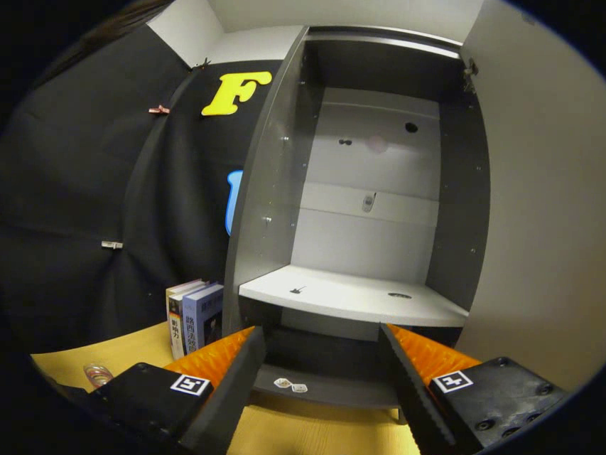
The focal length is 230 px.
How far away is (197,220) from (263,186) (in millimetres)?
539

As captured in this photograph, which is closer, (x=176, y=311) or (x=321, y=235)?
(x=176, y=311)

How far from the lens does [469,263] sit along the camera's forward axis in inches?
12.17

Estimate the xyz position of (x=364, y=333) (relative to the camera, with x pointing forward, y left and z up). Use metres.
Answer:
(0.552, -0.166, -0.332)

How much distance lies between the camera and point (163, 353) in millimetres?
399

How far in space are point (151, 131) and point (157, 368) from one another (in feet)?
3.764

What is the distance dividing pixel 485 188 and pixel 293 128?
377 millimetres

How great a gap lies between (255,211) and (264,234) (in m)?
0.061

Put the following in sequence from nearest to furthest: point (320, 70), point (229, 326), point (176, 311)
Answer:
1. point (229, 326)
2. point (176, 311)
3. point (320, 70)

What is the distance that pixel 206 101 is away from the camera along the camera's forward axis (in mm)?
840

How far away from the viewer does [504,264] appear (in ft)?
0.641

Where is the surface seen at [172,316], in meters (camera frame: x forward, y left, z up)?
(0.362, 0.259, -0.196)

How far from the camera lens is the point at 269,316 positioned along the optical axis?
0.473 meters

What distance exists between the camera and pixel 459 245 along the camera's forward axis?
0.365m

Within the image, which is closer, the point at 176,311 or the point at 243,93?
the point at 176,311

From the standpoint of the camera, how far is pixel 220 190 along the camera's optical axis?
77.1 cm

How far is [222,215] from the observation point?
75.9 centimetres

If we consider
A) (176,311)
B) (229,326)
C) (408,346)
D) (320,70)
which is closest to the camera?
(408,346)

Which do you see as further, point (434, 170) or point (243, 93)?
point (243, 93)

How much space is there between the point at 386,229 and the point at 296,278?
267 millimetres

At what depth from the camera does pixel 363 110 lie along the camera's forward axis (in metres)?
0.574

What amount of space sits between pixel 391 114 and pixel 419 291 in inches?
21.69

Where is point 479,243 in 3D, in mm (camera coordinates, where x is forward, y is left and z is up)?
(287, -285, -30)
